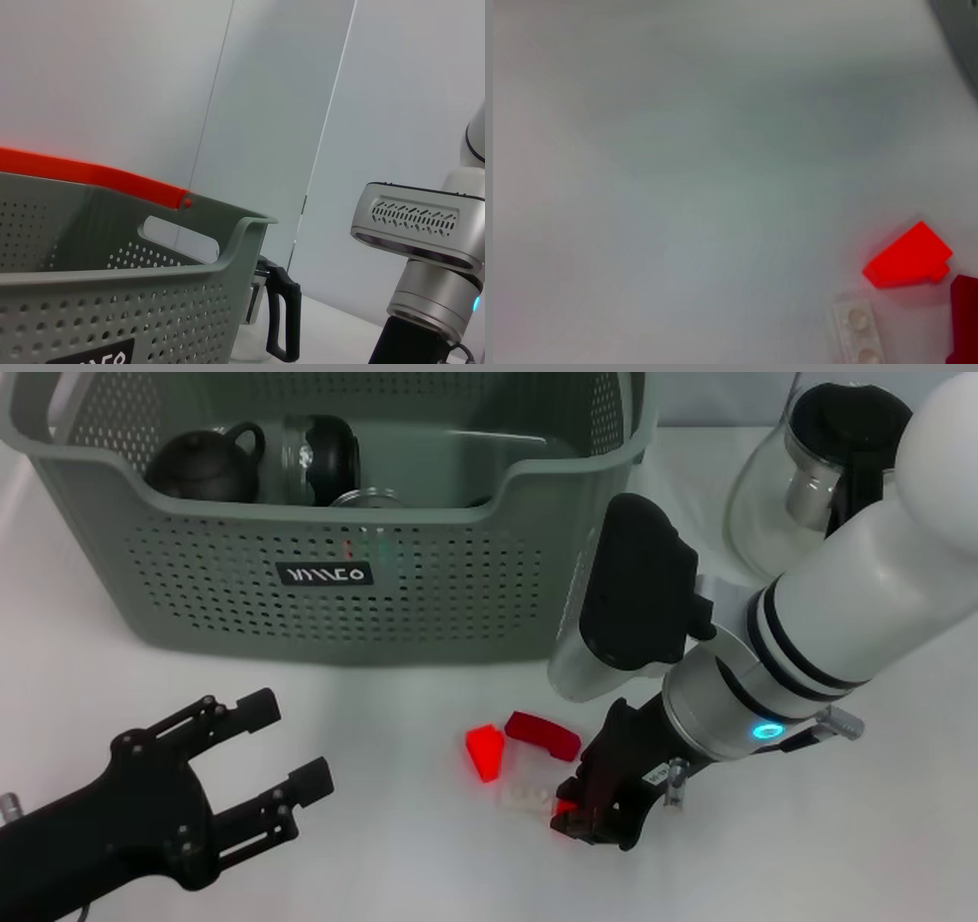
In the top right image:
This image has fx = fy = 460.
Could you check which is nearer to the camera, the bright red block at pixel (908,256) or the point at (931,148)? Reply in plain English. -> The bright red block at pixel (908,256).
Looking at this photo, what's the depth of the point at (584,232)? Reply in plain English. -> Approximately 9.0 inches.
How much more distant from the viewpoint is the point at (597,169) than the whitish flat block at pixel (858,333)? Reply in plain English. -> The point at (597,169) is 1.8 inches farther back.
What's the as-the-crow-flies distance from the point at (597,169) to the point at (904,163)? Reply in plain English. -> Roughly 6.3 inches in a straight line.
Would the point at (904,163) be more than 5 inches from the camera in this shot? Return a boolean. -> True
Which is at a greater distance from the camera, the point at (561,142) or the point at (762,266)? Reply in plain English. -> Looks like the point at (561,142).
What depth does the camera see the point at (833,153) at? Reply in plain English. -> Close to 9.5 inches.
